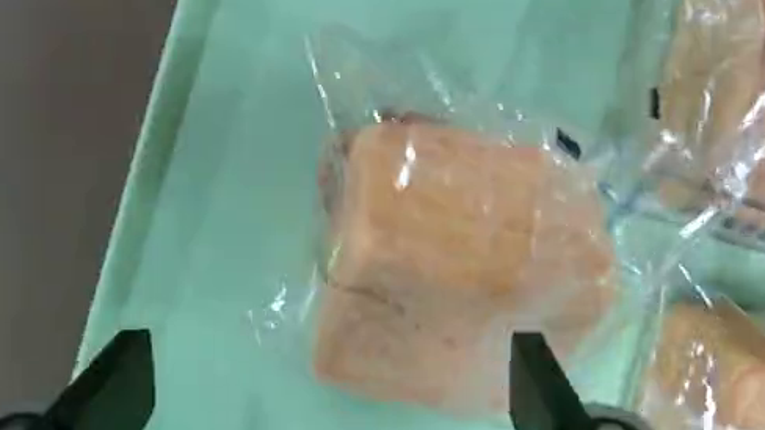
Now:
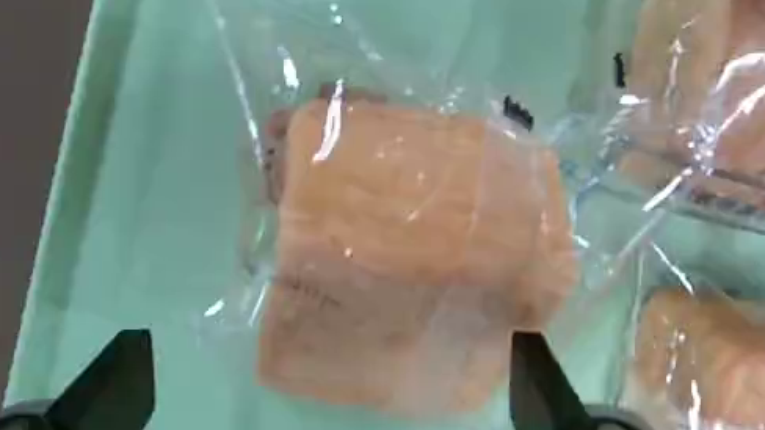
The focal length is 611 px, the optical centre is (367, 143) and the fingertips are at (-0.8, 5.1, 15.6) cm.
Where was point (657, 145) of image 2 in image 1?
[689, 173]
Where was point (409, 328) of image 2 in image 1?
[463, 334]
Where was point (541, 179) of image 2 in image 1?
[588, 203]
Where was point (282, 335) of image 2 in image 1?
[345, 335]
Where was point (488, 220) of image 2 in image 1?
[538, 239]
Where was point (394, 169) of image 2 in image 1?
[457, 191]
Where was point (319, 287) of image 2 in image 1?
[383, 294]
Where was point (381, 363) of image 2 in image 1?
[436, 364]
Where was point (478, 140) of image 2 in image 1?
[538, 168]
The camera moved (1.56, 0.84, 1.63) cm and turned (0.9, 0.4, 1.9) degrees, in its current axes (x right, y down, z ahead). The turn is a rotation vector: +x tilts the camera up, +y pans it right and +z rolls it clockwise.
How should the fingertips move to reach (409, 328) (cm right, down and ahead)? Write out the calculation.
In image 1: (463, 334)
Lens distortion: small
Corrected for the turn = (463, 334) rotated by (-0.9, -0.4, -1.9) degrees = (466, 341)
Shift in x = 466 - 409 = 57 px
Pixels from centre = 466 - 367 = 99 px
Depth = (focal length · move right - pixels from centre · move ahead) / shift = (611 · 1.56 - 99 · 1.63) / 57 = (953.16 - 161.37) / 57 = 791.79 / 57 = 13.9 cm
Right of the camera = (x - centre x) · depth / focal length = (409 - 367) · 13.9 / 611 = 1.0 cm
Down from the camera = (y - centre y) · depth / focal length = (328 - 143) · 13.9 / 611 = 4.2 cm
From the fingertips = (right, down, depth) - fingertips = (1.0, 4.2, 13.9) - (-0.8, 5.1, 15.6) = (1.8, -0.9, -1.7) cm
Is that point where the fingertips would close? maybe
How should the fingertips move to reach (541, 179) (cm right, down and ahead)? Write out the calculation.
In image 1: (588, 203)
Lens distortion: small
Corrected for the turn = (588, 203) rotated by (-0.9, -0.4, -1.9) degrees = (586, 205)
Shift in x = 586 - 541 = 45 px
Pixels from centre = 586 - 367 = 219 px
Depth = (focal length · move right - pixels from centre · move ahead) / shift = (611 · 1.56 - 219 · 1.63) / 45 = (953.16 - 356.97) / 45 = 596.19 / 45 = 13.2 cm
Right of the camera = (x - centre x) · depth / focal length = (541 - 367) · 13.2 / 611 = 3.8 cm
Down from the camera = (y - centre y) · depth / focal length = (179 - 143) · 13.2 / 611 = 0.8 cm
From the fingertips = (right, down, depth) - fingertips = (3.8, 0.8, 13.2) - (-0.8, 5.1, 15.6) = (4.6, -4.3, -2.4) cm
Is that point where the fingertips would close? no
